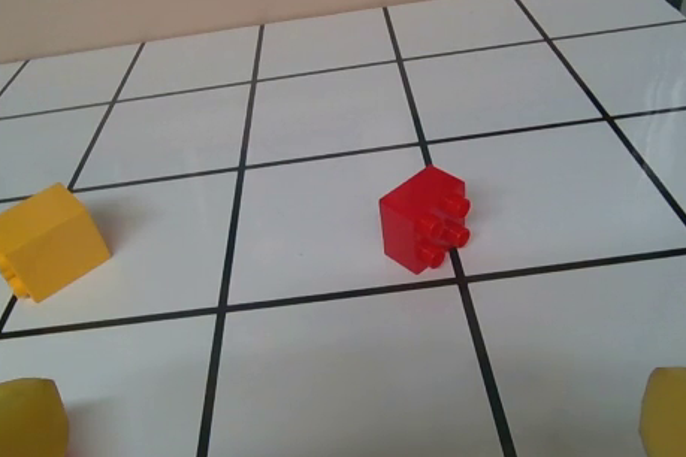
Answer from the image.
> Using clock directions with 12 straight ahead, is the orange-yellow block @ 42,242 nearer 3 o'clock or 9 o'clock for someone behind the camera facing the same way?
9 o'clock
> To get the orange-yellow block @ 42,242 more centred, should the arm rotate the camera a bit right?
no
